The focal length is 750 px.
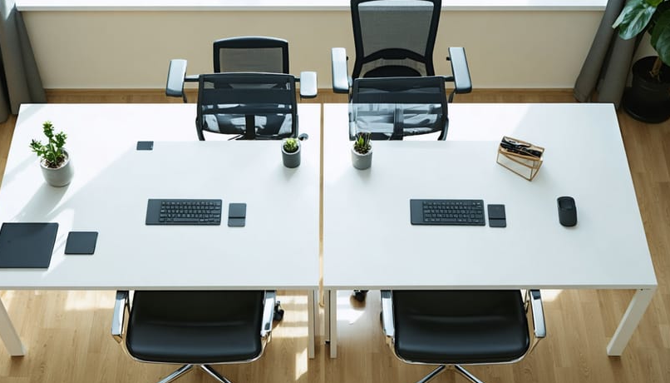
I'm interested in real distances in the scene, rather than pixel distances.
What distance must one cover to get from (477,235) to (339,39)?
1896mm

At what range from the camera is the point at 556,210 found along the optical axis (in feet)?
10.5

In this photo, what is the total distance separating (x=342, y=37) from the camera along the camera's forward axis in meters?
4.55

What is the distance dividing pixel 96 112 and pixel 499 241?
198cm

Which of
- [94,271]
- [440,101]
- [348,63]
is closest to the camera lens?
[94,271]

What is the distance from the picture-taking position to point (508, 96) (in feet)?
15.9

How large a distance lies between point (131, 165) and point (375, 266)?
121cm

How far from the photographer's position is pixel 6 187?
10.7ft

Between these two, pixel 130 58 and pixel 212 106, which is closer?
pixel 212 106

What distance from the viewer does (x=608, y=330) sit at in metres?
3.65

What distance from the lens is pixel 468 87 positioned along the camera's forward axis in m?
3.79

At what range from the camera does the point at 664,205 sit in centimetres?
415

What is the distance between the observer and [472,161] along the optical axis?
340cm

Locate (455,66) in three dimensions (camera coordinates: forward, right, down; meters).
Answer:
(3.88, 0.63, -0.65)

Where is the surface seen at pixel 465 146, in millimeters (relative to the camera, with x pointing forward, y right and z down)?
(3462, 601, -205)

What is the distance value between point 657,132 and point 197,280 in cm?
300

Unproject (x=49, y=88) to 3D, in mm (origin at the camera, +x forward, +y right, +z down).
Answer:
(4788, -1832, -659)

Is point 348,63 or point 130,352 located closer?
point 130,352

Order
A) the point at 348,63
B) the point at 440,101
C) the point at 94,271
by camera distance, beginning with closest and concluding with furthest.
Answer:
the point at 94,271 < the point at 440,101 < the point at 348,63

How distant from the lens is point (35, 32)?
448 centimetres

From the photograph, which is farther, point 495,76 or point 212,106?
point 495,76

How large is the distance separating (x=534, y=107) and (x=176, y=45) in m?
2.20

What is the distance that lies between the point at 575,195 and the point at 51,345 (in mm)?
2523
